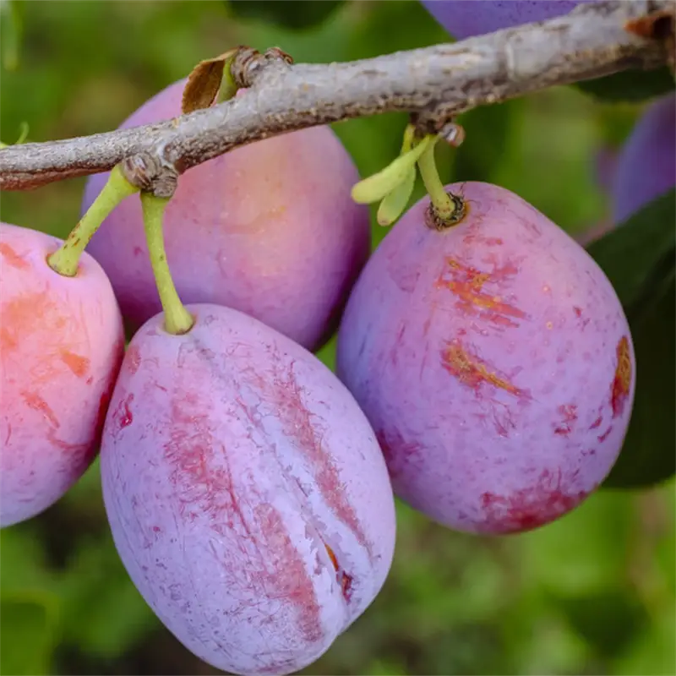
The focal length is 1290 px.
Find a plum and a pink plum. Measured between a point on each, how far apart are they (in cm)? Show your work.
Plum: pixel (488, 364), depth ≈ 17.5 cm
Pink plum: pixel (248, 232), depth ≈ 18.5 cm
Gap across the image ≈ 3.8 cm
Depth gap = 18.5 − 17.5 = 1.0 cm
Total distance = √(gap across the image² + depth gap²) = √(3.8² + 1.0²) = 3.9 cm
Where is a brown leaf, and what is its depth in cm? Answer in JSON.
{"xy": [204, 82], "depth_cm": 17.4}
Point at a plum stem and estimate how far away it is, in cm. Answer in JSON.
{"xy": [161, 266], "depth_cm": 17.0}
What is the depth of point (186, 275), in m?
0.19
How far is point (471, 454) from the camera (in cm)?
17.9
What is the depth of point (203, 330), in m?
0.17
